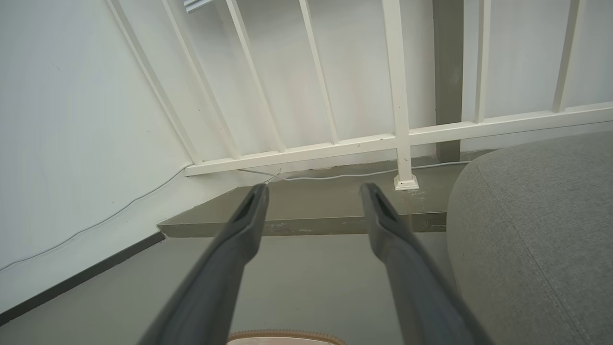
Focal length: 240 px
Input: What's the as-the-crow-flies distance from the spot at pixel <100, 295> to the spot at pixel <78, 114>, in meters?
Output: 0.632
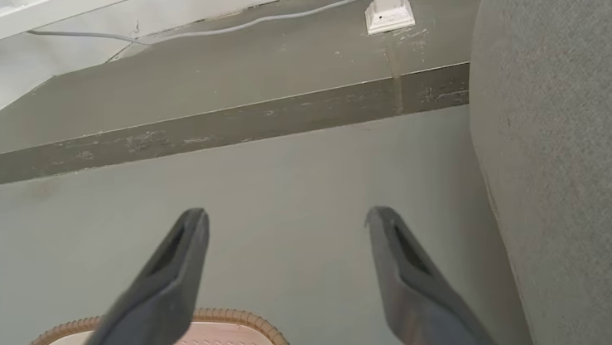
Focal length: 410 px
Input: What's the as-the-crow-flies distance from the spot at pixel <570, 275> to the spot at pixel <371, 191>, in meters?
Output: 0.327
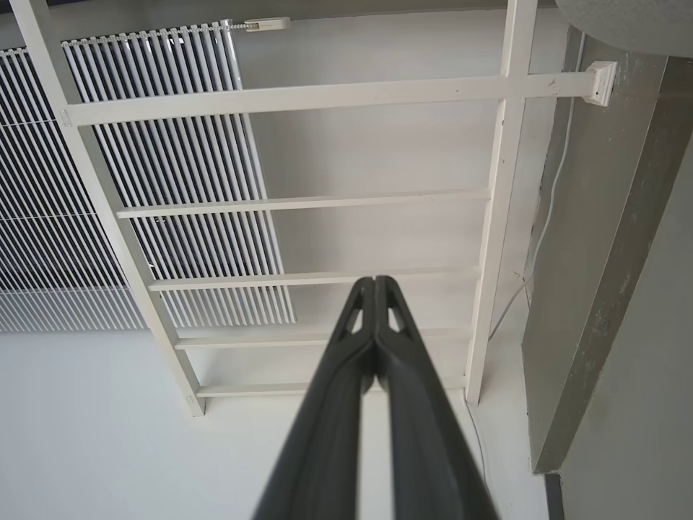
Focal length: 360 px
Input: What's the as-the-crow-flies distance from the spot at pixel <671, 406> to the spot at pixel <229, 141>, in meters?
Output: 0.989
